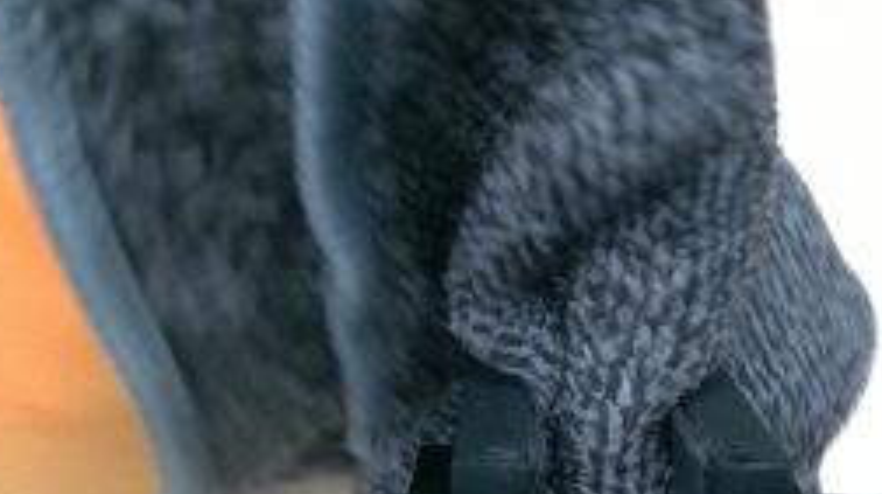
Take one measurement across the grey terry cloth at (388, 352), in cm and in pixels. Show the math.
Actual size ~ 10.9 cm
Opposite edges: (110, 352), (869, 352)
Size in the image = 869 - 110 = 759 px
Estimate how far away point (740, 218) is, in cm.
8.2
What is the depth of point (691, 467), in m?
0.076
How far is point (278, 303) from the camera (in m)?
0.095
